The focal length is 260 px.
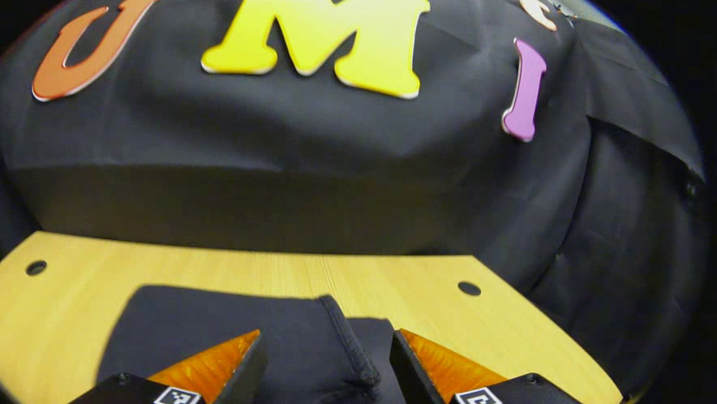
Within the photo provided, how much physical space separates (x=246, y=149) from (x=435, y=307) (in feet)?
1.377

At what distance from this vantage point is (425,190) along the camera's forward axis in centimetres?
48.2

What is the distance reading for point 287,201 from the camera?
417 millimetres

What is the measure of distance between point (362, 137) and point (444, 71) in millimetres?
226

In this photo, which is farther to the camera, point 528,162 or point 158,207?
point 528,162

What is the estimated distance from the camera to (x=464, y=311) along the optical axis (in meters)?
0.389

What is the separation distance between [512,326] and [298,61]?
0.614m

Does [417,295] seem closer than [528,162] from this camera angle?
Yes

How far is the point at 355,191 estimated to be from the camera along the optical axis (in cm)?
44.6

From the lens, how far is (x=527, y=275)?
0.753 metres

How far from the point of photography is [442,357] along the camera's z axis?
97mm

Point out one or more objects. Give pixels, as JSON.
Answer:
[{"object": "wooden table", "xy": [62, 318]}, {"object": "dark jeans", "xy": [297, 358]}]

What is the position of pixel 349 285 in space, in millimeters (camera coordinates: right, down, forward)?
(-14, 159, 413)

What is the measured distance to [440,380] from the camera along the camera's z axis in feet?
0.254

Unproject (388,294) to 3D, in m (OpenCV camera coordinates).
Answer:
(0.052, 0.174, 0.409)

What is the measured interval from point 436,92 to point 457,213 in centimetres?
28.8

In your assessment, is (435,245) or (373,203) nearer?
(373,203)

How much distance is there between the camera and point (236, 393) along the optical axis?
0.069 metres
